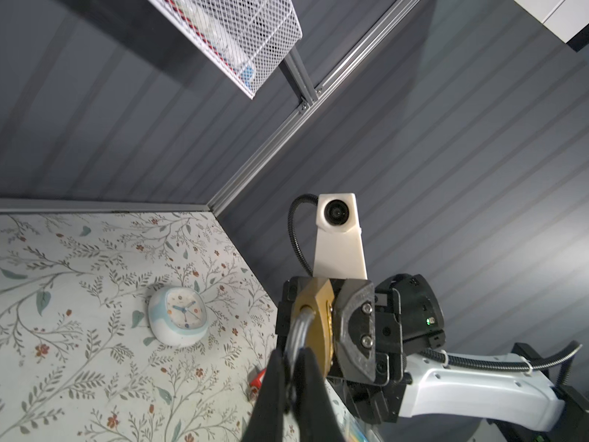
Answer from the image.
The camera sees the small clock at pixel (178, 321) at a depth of 41.7 centimeters.
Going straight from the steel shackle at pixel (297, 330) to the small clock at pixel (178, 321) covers 39.4 centimeters.
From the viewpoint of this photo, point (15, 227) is 34.1 centimeters away.
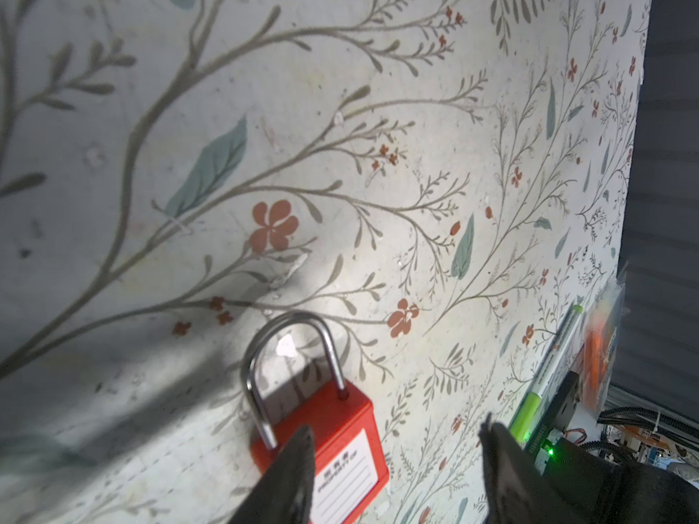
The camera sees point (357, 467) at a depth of 12.7 centimeters.
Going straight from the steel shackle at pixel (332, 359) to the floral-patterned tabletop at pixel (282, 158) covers 6.7 centimeters.
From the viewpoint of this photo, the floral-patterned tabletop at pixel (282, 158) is 10.2 centimeters away.
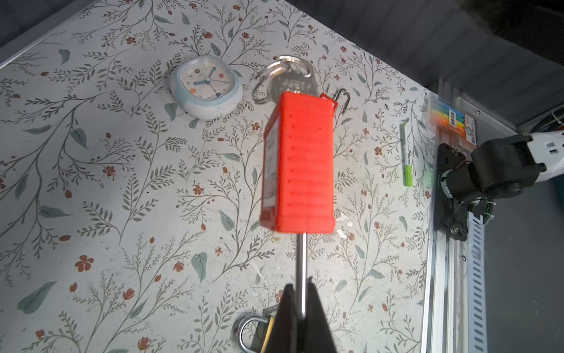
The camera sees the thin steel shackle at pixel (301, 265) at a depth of 8.4 centimeters.
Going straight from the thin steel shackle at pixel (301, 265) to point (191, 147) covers 32.0 centimeters.
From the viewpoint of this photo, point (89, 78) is 35.7 centimeters away.
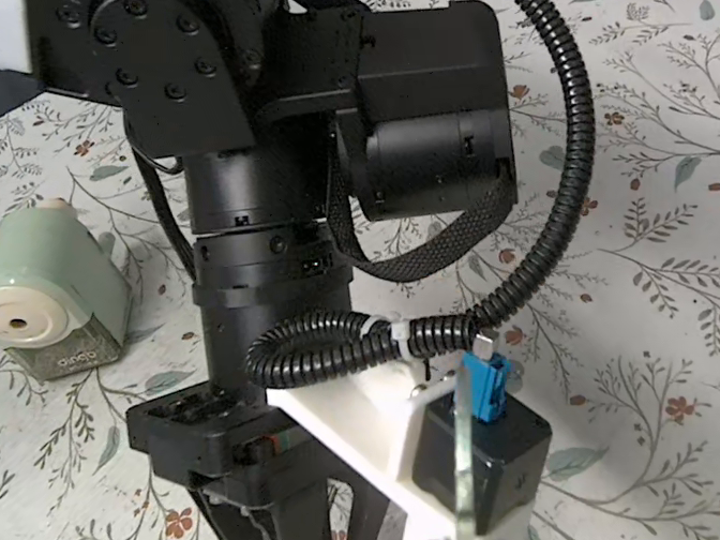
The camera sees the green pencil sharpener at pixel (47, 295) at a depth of 44.4 centimeters.
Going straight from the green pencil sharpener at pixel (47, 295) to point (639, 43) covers 44.0 centimeters.
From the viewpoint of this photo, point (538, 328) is 40.9 centimeters away.
